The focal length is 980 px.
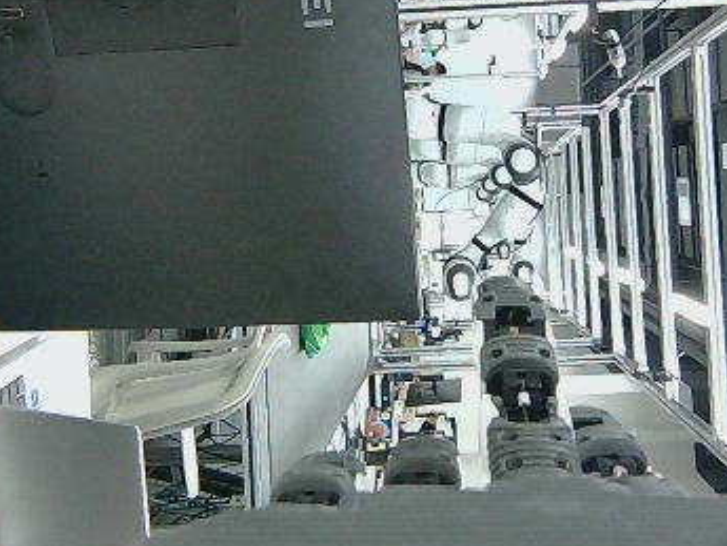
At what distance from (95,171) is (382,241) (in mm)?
203

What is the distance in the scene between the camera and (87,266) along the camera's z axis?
72.2 cm

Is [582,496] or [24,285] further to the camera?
[24,285]

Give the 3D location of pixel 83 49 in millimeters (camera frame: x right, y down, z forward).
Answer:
(-183, -147, 644)

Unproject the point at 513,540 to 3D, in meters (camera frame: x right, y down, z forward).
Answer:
(0.014, 0.025, 0.094)

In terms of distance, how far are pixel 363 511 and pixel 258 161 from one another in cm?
57.1

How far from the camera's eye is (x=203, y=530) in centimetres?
10.3

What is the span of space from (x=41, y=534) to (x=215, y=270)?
0.308 m

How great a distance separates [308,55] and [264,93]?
0.040m

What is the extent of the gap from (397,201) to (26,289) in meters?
0.290

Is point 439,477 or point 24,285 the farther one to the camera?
point 24,285

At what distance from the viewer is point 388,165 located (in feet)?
2.146

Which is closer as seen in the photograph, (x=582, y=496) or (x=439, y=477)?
(x=582, y=496)

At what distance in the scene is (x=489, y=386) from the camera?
0.225m

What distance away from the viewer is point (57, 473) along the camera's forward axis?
831mm

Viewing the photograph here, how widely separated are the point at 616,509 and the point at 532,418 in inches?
4.68

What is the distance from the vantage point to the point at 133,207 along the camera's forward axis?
692 mm

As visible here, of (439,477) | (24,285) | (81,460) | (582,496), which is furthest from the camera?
(81,460)

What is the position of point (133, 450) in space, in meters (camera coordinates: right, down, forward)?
(-0.182, 0.140, 0.799)

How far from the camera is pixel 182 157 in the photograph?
2.195 feet

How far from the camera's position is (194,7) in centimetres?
61.8

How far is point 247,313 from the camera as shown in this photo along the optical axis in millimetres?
722

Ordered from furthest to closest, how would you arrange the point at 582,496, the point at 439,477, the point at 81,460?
the point at 81,460, the point at 439,477, the point at 582,496
